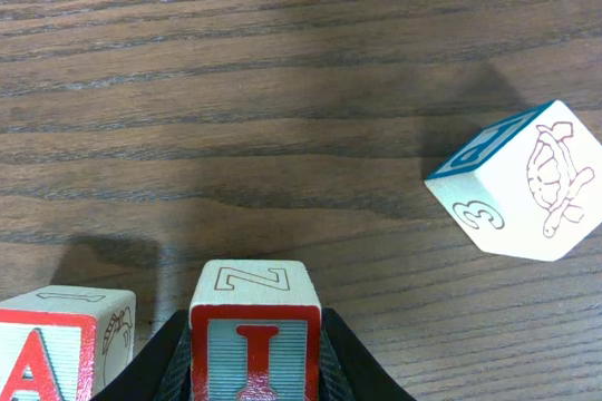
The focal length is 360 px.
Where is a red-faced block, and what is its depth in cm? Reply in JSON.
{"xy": [254, 311], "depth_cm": 8.1}
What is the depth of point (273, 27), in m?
0.121
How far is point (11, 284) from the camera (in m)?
0.117
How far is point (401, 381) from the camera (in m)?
0.116
